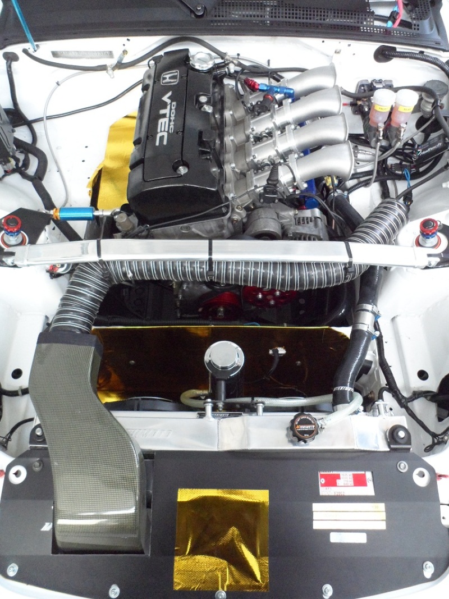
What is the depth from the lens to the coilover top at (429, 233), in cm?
100.0
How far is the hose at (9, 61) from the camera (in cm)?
111.0
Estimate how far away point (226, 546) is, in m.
0.765
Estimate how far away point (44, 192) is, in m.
1.028
